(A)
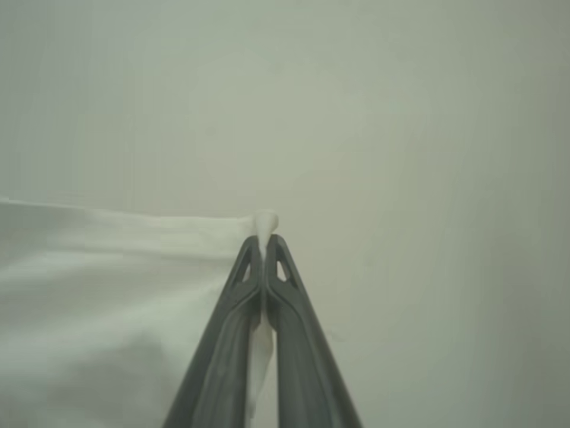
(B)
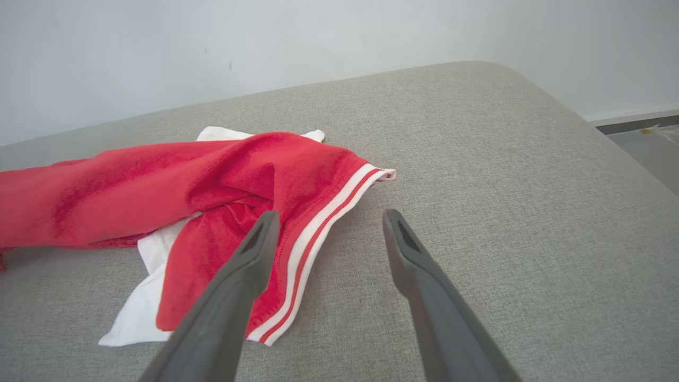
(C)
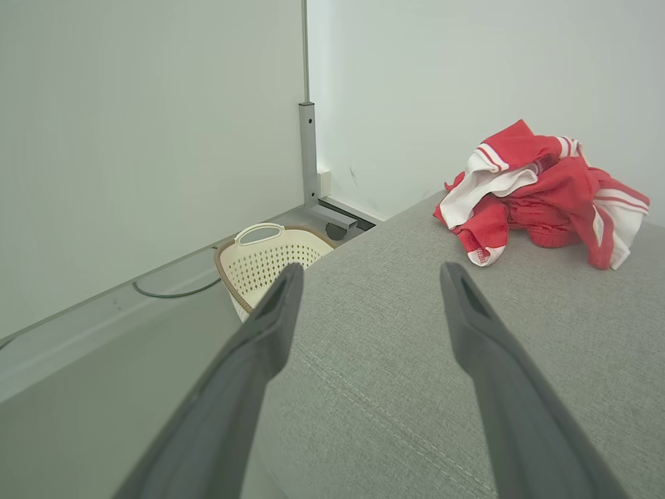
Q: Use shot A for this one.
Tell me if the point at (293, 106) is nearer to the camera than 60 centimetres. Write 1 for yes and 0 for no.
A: 1
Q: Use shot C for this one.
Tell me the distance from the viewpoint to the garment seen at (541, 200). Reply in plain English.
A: It's roughly 33.5 centimetres from the lens.
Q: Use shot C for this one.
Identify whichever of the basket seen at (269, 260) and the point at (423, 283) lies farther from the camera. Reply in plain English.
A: I'd go with the basket seen at (269, 260).
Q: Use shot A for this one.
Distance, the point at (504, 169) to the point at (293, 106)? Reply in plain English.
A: Roughly 34.1 centimetres in a straight line.
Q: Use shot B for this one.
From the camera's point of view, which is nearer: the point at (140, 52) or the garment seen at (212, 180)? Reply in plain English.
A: The garment seen at (212, 180), it seems.
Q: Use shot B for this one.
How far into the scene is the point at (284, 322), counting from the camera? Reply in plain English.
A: 15.0 centimetres.
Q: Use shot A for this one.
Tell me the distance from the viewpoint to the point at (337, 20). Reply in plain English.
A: Somewhere near 49.3 centimetres.
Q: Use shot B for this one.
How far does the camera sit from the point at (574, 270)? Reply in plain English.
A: About 17.2 centimetres from the camera.
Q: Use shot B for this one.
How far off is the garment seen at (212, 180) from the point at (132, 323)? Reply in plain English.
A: They're about 10.5 centimetres apart.
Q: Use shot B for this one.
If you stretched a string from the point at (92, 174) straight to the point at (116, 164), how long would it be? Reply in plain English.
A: Looks like 2.0 centimetres.
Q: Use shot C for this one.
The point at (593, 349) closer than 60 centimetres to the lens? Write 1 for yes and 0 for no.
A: 1
